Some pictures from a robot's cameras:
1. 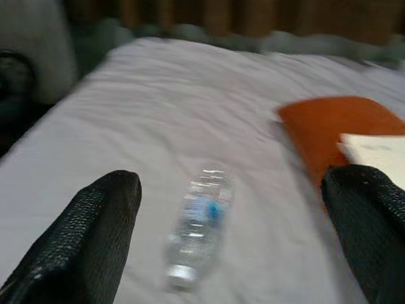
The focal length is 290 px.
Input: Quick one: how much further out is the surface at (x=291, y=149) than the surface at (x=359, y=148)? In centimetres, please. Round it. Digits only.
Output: 18
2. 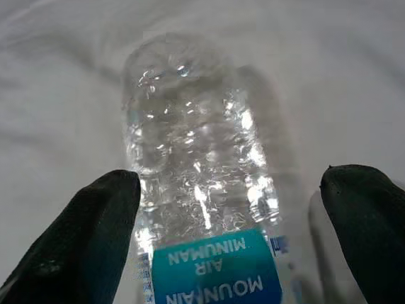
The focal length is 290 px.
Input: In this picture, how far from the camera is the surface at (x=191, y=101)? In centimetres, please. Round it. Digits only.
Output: 13
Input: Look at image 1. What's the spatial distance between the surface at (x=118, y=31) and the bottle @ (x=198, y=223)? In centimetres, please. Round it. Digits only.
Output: 87
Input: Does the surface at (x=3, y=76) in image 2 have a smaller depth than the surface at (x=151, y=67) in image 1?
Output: Yes
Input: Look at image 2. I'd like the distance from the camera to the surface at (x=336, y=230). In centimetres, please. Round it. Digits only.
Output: 9
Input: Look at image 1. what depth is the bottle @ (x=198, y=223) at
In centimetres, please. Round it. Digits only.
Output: 43
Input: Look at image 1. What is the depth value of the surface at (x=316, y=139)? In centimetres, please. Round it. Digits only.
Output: 50
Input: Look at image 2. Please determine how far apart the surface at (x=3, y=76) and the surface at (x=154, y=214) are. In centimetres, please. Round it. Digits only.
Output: 18
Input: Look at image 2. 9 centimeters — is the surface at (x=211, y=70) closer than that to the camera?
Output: No
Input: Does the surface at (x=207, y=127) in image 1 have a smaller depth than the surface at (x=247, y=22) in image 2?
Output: No
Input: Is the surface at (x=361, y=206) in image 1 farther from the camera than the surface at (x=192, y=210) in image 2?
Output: No
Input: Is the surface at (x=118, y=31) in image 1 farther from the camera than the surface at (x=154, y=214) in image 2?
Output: Yes
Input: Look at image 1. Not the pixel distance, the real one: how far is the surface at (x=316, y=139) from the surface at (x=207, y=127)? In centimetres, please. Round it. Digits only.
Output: 24
